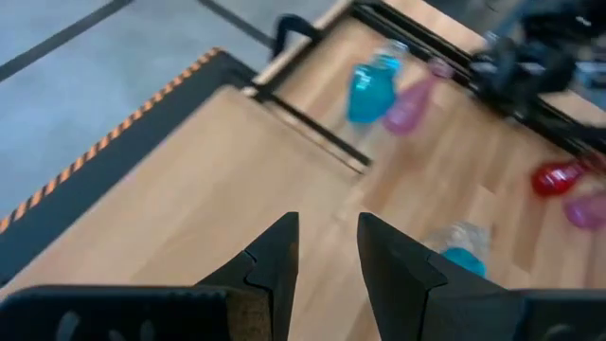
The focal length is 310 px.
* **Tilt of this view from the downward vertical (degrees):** 26
